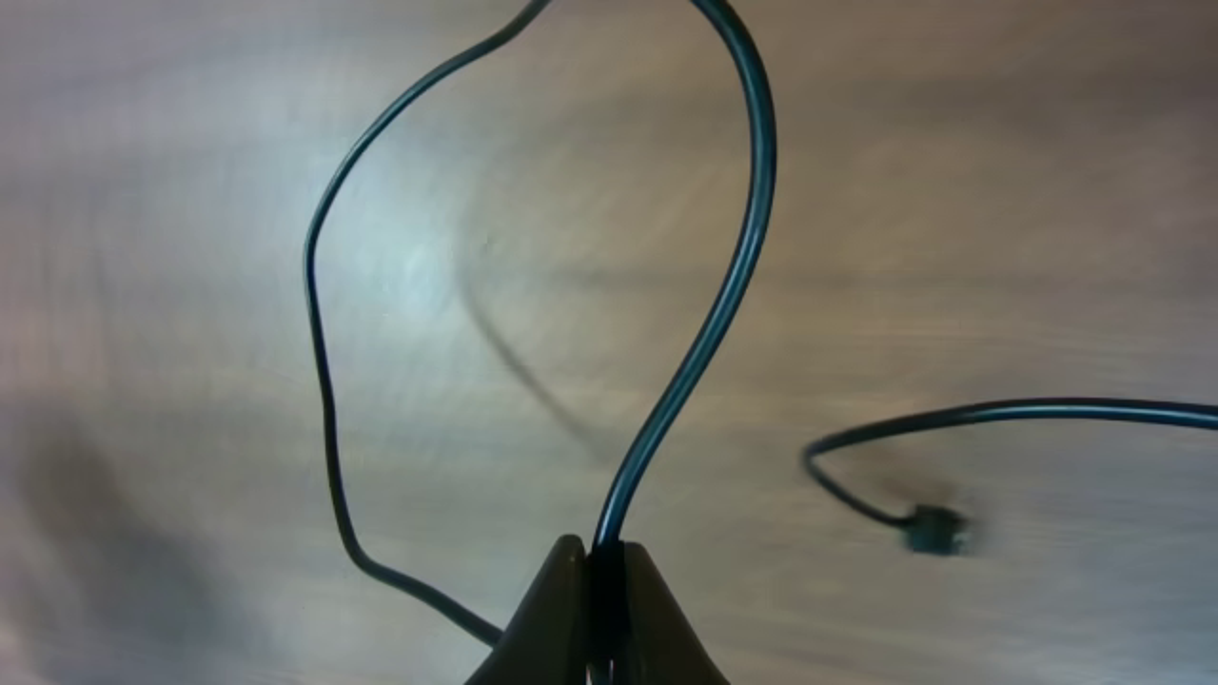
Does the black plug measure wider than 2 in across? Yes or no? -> No.
